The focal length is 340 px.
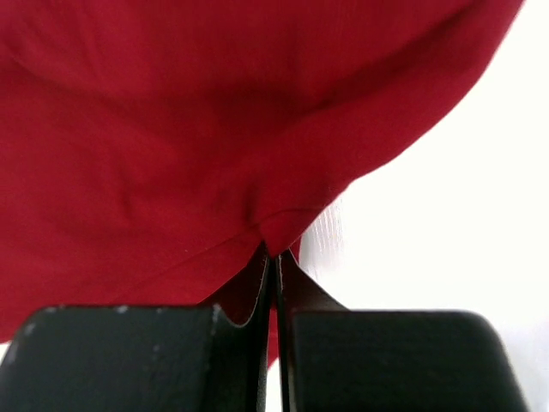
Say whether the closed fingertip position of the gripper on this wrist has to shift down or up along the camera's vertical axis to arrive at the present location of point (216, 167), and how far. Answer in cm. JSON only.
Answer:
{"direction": "up", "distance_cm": 3.8}

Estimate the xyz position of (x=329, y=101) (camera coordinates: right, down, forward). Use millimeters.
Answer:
(24, -50, 158)

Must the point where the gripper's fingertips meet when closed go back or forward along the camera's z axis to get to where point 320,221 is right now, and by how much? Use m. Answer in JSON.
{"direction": "forward", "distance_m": 0.030}

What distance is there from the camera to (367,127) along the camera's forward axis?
155mm

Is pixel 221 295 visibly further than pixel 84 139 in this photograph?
No

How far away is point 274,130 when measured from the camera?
0.166 m

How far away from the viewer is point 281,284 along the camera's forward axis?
9.6 cm

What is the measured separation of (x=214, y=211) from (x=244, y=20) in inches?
3.66

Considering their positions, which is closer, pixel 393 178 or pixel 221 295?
pixel 221 295

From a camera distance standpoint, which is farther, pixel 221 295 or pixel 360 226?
pixel 360 226

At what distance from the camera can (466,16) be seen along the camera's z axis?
0.140m

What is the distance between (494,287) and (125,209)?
0.663 feet

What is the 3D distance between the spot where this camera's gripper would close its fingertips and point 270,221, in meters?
0.026

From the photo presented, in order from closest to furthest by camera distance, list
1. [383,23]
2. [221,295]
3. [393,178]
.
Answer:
[221,295] → [383,23] → [393,178]

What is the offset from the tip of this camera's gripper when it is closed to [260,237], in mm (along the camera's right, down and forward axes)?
(-8, -2, 27)

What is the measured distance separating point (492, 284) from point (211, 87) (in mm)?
177

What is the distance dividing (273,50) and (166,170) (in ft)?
0.263

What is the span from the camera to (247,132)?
0.551 ft

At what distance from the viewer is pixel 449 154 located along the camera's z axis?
0.165m

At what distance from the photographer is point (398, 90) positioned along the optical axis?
0.150m

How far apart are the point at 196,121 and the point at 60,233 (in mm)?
105

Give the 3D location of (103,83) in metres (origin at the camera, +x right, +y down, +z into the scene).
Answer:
(-0.088, -0.063, 0.168)

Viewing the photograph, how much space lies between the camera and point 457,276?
17.6 cm

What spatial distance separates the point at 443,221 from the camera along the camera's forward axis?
172 mm

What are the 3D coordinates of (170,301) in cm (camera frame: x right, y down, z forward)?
(-6.2, 5.3, 19.1)

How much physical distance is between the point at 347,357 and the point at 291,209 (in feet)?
0.458

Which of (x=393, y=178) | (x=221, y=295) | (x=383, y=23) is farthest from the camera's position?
(x=393, y=178)
